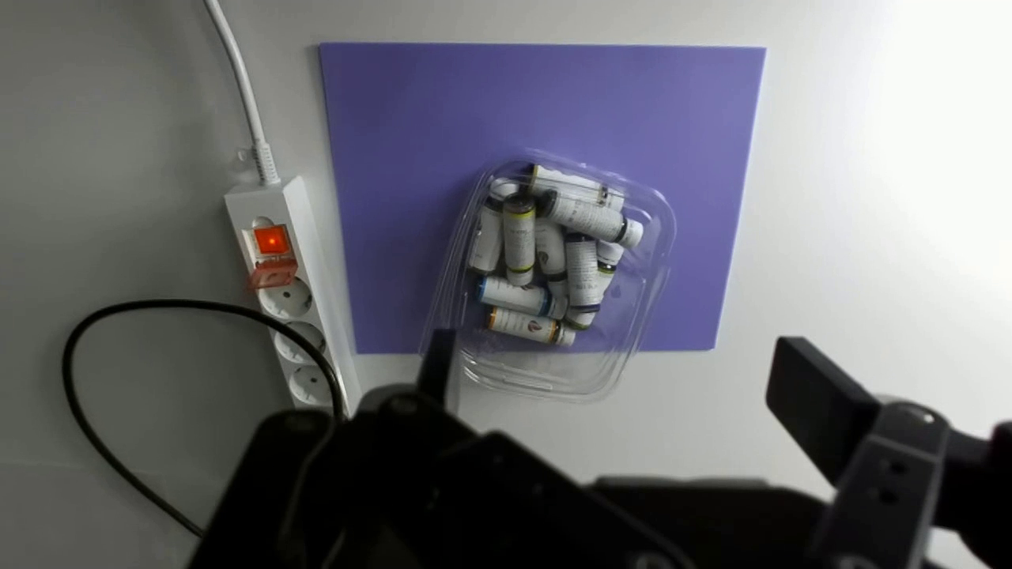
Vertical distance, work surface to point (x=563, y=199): 47 millimetres
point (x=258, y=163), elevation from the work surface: 15 millimetres
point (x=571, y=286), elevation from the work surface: 38 millimetres
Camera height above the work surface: 458 millimetres
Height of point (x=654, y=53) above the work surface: 0 millimetres
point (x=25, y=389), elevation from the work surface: 0 millimetres
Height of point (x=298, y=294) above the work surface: 26 millimetres
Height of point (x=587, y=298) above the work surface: 50 millimetres
